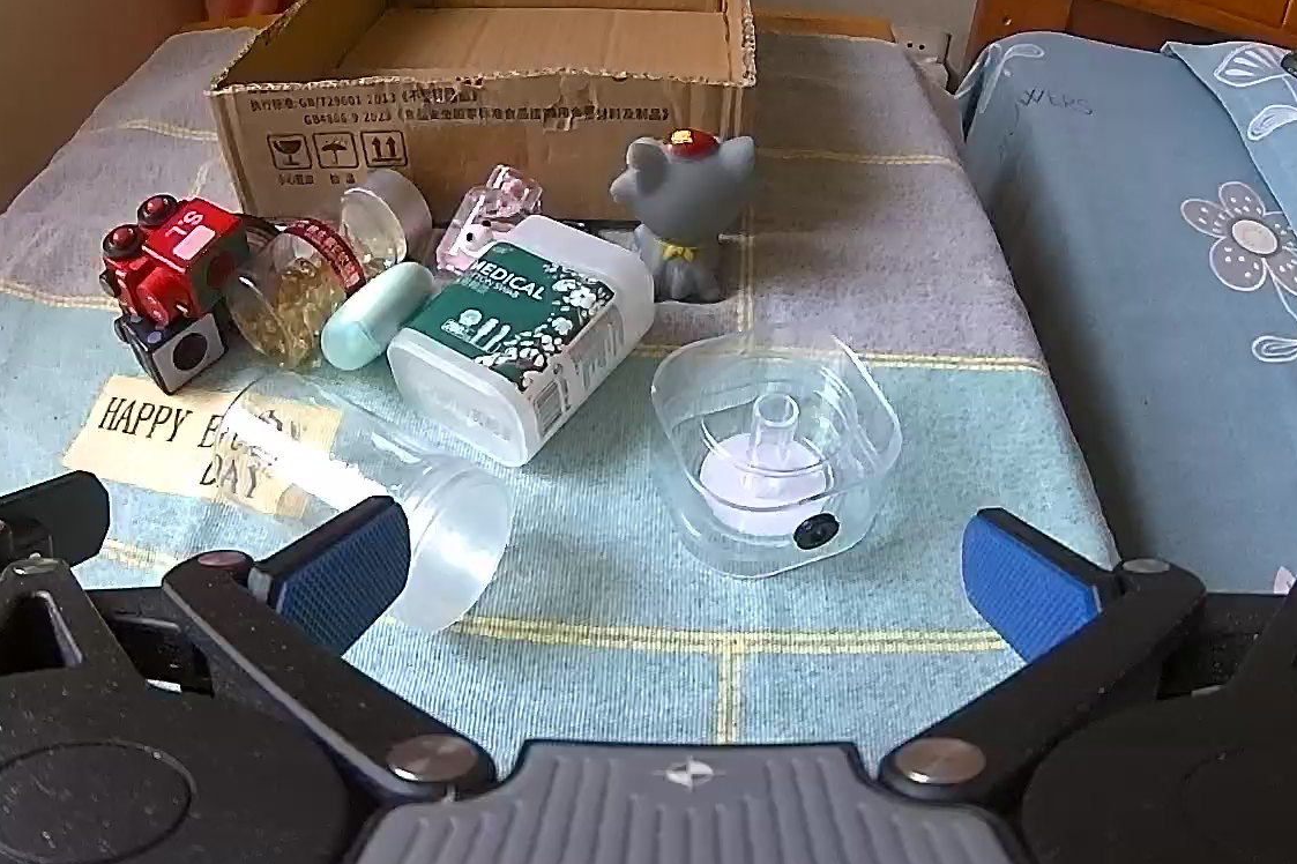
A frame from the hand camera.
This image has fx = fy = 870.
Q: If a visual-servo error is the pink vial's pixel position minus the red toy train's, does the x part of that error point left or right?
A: Right.
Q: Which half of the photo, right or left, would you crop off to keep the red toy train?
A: Right.
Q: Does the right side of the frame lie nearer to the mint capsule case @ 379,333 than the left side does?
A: No.
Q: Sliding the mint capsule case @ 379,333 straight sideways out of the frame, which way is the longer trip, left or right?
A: Right.
